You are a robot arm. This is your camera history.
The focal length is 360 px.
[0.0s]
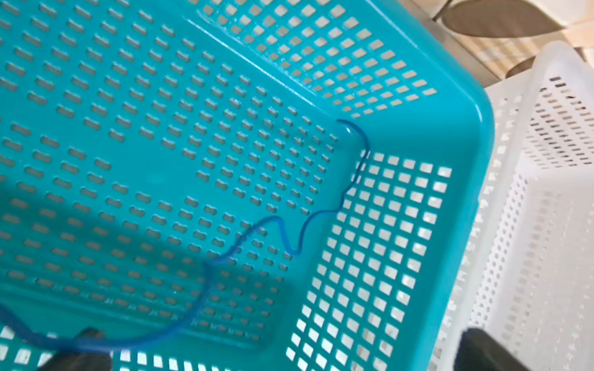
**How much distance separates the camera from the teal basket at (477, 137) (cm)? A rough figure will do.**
around 24 centimetres

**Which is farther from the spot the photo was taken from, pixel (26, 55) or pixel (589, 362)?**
pixel (589, 362)

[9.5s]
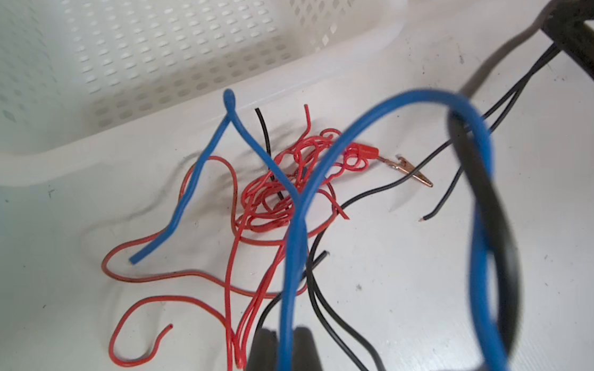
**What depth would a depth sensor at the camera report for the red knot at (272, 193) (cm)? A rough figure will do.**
around 27 centimetres

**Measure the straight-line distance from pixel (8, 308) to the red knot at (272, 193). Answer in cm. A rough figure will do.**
around 19 centimetres

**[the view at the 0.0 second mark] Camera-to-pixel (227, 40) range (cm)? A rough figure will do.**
around 24 centimetres

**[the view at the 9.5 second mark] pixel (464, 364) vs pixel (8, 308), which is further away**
pixel (464, 364)

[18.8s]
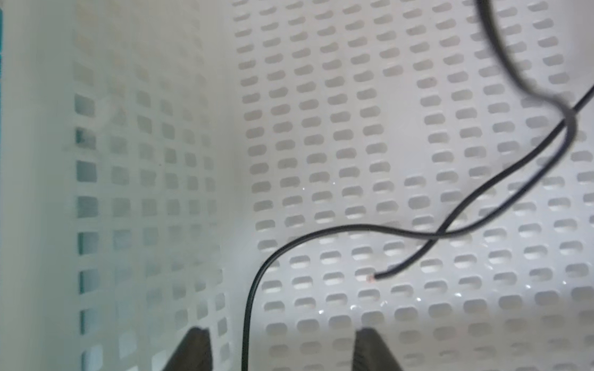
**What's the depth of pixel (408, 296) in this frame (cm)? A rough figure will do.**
around 18 centimetres

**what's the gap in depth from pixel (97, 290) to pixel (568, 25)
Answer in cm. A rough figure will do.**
around 6 centimetres

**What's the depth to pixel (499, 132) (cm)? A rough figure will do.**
around 18 centimetres

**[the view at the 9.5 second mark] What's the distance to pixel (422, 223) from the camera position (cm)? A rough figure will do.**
around 30 centimetres

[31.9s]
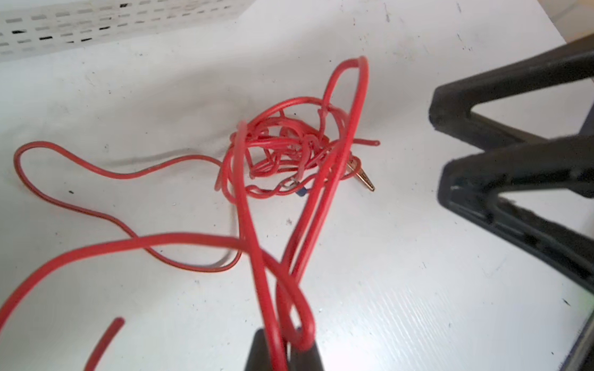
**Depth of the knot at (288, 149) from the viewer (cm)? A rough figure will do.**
around 25 centimetres

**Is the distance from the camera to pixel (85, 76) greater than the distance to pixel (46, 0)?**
yes

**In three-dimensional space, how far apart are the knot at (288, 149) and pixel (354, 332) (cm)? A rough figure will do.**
around 13 centimetres

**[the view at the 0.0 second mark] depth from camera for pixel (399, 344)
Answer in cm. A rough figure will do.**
around 23 centimetres

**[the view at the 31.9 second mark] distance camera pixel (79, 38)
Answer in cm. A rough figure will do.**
around 21 centimetres

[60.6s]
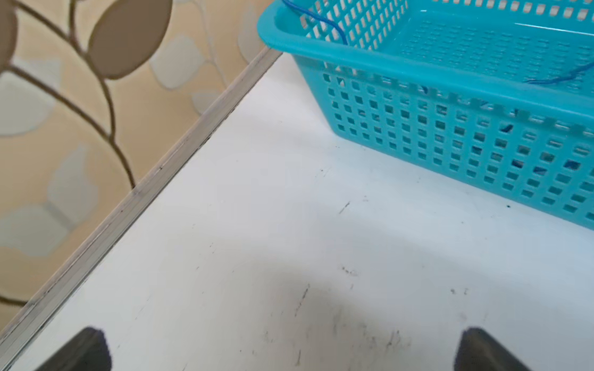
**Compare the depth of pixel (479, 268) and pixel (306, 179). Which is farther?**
pixel (306, 179)

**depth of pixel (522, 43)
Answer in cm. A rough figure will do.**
around 32 centimetres

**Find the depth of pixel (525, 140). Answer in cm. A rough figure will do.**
around 18 centimetres

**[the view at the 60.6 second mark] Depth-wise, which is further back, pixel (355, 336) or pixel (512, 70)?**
pixel (512, 70)

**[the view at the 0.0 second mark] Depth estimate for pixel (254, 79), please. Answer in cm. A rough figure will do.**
around 26 centimetres

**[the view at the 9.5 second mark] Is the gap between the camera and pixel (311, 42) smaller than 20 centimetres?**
no

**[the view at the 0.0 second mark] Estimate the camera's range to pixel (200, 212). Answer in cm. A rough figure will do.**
around 25 centimetres

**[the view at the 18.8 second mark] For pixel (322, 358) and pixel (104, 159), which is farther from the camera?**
pixel (322, 358)

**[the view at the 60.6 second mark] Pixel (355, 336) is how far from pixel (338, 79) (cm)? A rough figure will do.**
around 14 centimetres

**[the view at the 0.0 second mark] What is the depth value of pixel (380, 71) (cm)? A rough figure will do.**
around 23 centimetres

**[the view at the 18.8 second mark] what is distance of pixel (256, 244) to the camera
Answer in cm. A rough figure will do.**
around 19 centimetres

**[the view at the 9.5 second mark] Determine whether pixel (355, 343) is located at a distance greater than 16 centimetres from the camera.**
yes

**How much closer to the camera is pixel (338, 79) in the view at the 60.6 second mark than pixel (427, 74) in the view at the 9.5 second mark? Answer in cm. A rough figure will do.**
11 centimetres

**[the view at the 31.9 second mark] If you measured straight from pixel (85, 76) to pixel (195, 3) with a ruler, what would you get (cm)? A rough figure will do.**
around 9 centimetres

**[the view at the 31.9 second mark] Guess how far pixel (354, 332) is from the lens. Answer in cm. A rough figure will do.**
around 26 centimetres

